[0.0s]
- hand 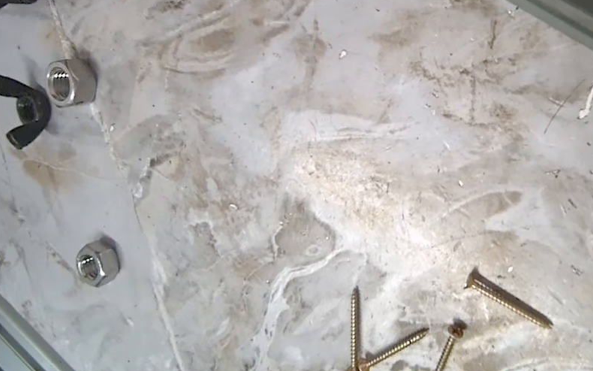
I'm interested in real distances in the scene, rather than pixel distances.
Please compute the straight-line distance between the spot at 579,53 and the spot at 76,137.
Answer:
28.8 centimeters.
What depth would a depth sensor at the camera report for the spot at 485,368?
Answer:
22.2 centimeters.
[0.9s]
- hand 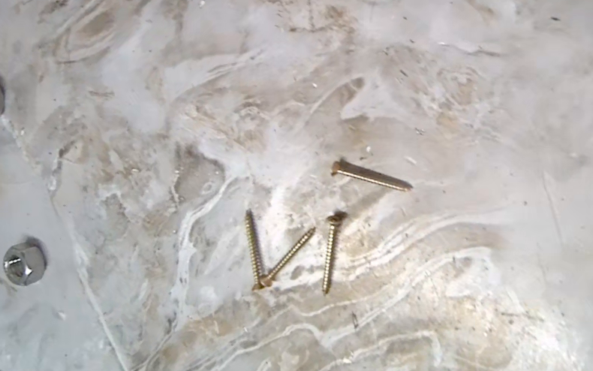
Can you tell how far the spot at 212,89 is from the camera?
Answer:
29.0 centimeters.
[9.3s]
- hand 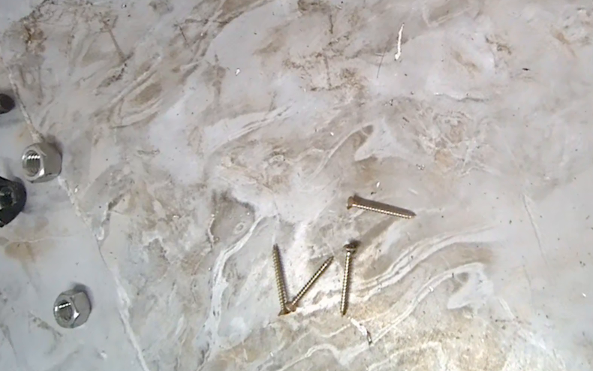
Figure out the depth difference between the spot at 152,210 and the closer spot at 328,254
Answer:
7.3 centimeters.
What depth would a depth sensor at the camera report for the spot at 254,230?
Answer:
34.3 centimeters.
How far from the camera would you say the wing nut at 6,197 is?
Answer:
45.6 centimeters.
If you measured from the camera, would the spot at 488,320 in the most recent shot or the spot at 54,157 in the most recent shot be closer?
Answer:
The spot at 488,320 in the most recent shot.
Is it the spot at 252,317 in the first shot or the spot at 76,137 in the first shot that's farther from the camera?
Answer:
The spot at 76,137 in the first shot.
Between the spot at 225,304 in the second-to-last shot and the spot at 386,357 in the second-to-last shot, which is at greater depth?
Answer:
The spot at 225,304 in the second-to-last shot.
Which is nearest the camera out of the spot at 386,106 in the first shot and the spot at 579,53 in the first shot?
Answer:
The spot at 579,53 in the first shot.
